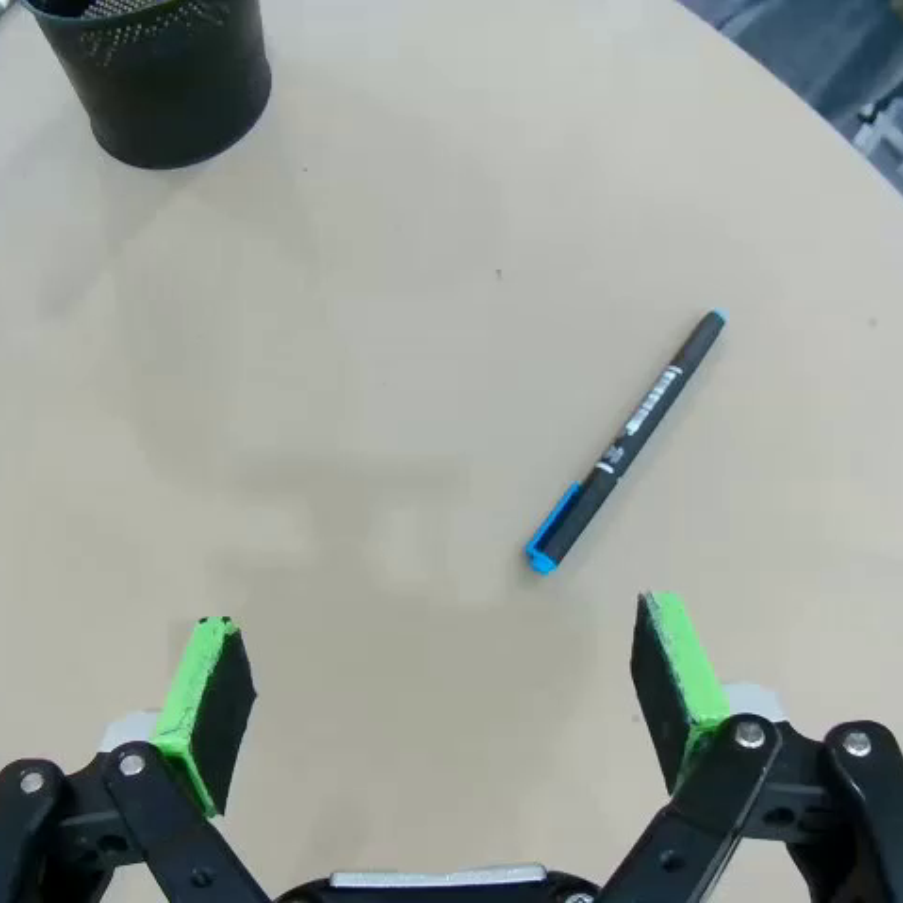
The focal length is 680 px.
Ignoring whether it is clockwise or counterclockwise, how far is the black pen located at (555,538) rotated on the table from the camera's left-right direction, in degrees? 51
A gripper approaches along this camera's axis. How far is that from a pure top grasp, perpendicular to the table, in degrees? 12
